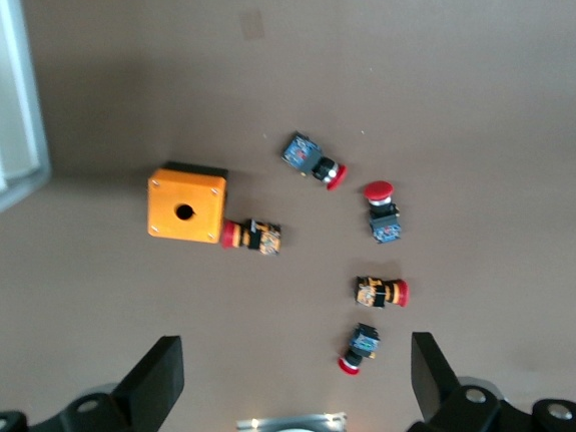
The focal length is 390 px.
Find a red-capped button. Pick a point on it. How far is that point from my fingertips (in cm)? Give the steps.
Where the fingertips would meet: pixel (299, 342), depth ≈ 16.4 cm
Red-capped button: pixel (379, 190), depth ≈ 49.4 cm
Ahead = object depth - fingertip depth = 49.4 - 16.4 = 33.0 cm
Right of the fingertips ≈ 8.1 cm
Down from the fingertips ≈ -6.9 cm
Distance = sqrt(ahead^2 + right^2 + down^2) = sqrt(33.0^2 + 8.1^2 + (-6.9)^2) = 34.7 cm
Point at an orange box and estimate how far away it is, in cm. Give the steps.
Location: (187, 193)
Opposite edges: (148, 197), (224, 206)
Apparent size = sqrt((224 - 148)^2 + (206 - 197)^2) = 77 px
Physical size ≈ 8.3 cm
Depth = focal length * physical size / apparent size = 390 * 8.3 / 77 = 42.0 cm
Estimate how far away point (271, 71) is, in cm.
44.3
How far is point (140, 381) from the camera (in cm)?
11.6
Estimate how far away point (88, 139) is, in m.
0.46
